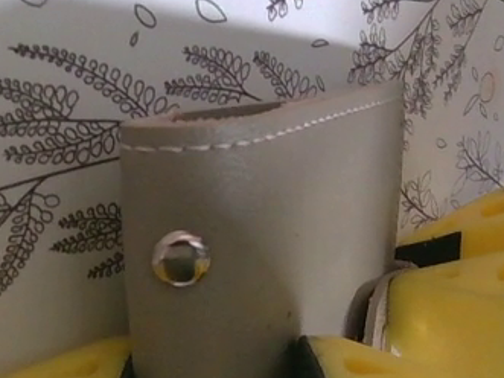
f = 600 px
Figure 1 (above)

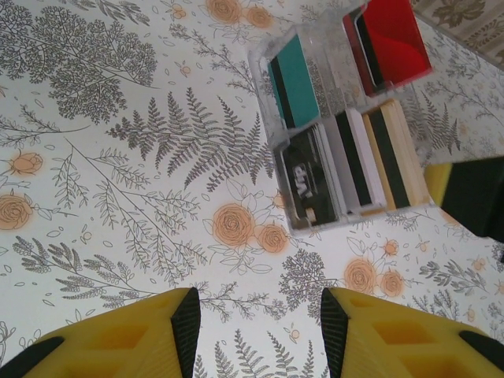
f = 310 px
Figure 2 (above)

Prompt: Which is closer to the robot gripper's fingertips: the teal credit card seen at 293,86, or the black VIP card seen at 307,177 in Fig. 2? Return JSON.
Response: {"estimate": "black VIP card"}

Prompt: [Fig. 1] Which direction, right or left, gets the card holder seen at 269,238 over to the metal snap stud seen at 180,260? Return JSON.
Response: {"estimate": "left"}

